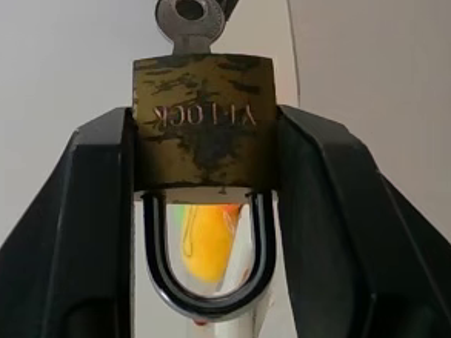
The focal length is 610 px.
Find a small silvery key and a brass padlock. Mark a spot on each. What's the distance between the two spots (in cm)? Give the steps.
Small silvery key: pixel (190, 19), depth ≈ 10.5 cm
Brass padlock: pixel (205, 122), depth ≈ 9.2 cm
Difference across the image ≈ 1.7 cm
Depth difference = 10.5 - 9.2 = 1.3 cm
Distance = sqrt(difference across the image^2 + depth difference^2) = sqrt(1.7^2 + 1.3^2) = 2.1 cm
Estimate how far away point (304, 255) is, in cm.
8.1
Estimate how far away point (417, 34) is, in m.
0.29
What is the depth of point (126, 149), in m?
0.08
